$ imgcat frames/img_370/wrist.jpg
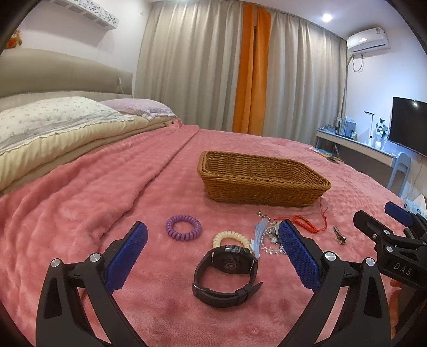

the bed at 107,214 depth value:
7 inches
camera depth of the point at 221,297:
5 inches
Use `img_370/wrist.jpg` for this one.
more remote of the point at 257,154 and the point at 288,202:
the point at 257,154
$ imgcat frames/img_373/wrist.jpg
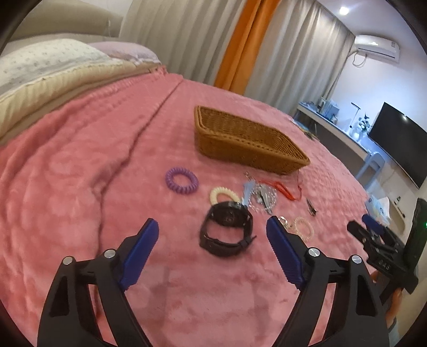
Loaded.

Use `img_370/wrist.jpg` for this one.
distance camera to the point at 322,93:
71 inches
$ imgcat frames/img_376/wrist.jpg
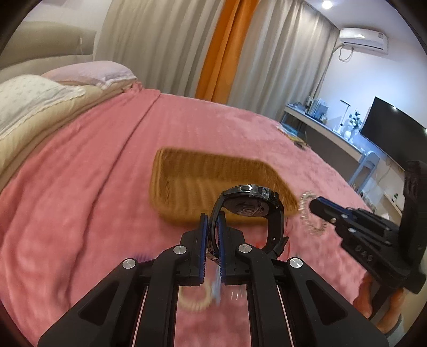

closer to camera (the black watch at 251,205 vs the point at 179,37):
the black watch at 251,205
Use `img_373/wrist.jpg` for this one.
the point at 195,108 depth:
15 inches
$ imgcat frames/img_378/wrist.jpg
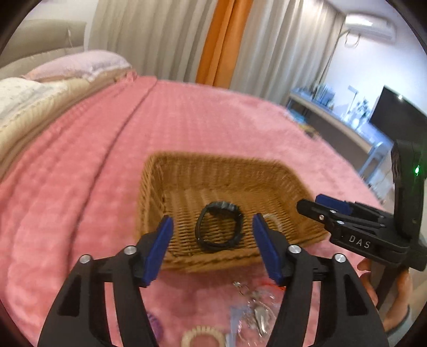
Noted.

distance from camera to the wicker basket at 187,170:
11 inches
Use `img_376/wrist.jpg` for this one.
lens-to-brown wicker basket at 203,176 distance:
15 inches
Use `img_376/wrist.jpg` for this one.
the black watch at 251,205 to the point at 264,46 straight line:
90 inches
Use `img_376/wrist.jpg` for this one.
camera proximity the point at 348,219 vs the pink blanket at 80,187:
the point at 348,219
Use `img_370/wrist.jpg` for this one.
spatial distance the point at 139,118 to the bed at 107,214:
26 inches
